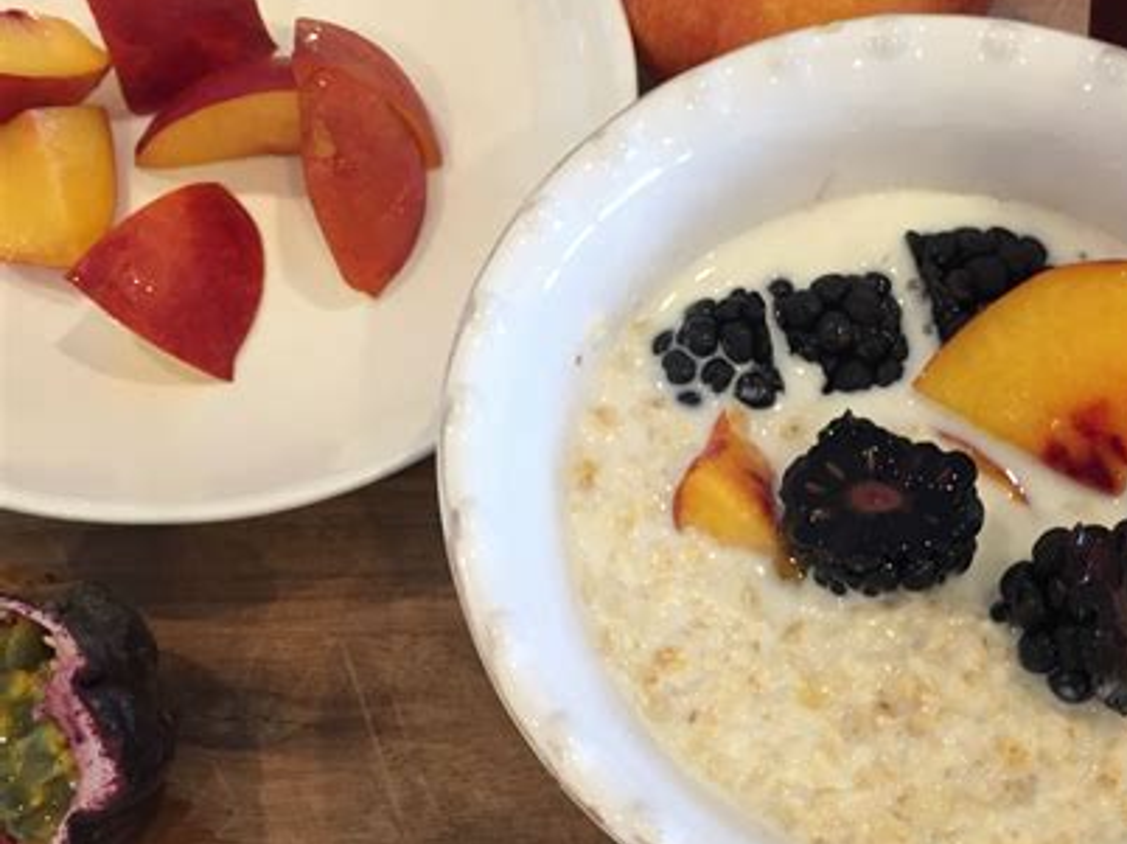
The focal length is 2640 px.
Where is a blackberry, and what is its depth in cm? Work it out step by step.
Pixel: (878, 508)
Edges: (780, 494), (979, 525)
Size in pixels = √((979 − 780)² + (525 − 494)²) = 201 px
Actual size ≈ 2.8 cm
Distance = focal length × actual size / size in pixels = 2640 × 2.8 / 201 = 36.8 cm
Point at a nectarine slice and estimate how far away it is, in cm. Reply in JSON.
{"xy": [1077, 363], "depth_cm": 38.0}
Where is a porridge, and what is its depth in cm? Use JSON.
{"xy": [920, 646], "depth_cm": 37.8}
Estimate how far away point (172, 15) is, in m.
0.455
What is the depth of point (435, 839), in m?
0.413
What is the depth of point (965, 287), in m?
0.392
